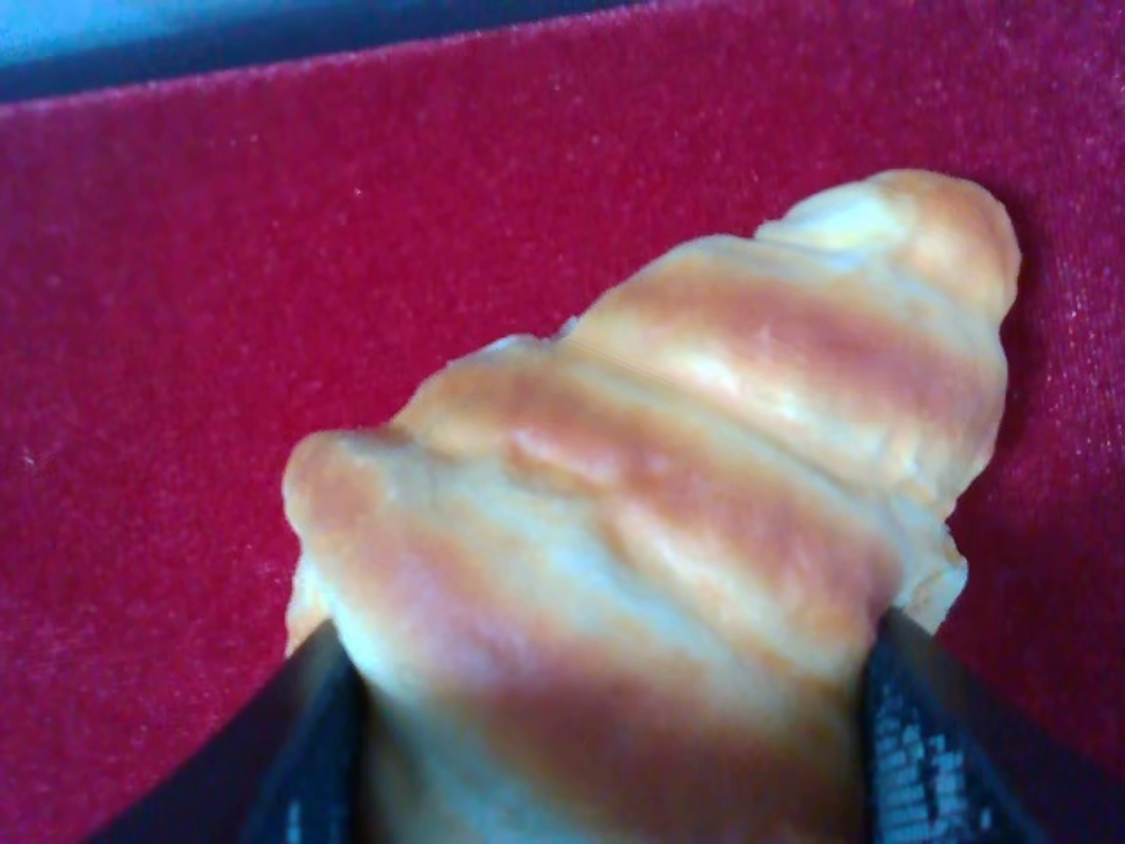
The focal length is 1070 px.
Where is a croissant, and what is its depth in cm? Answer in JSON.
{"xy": [607, 570], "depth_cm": 9.3}
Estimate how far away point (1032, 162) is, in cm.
14.1
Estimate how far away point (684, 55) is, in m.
0.14
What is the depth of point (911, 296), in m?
0.11
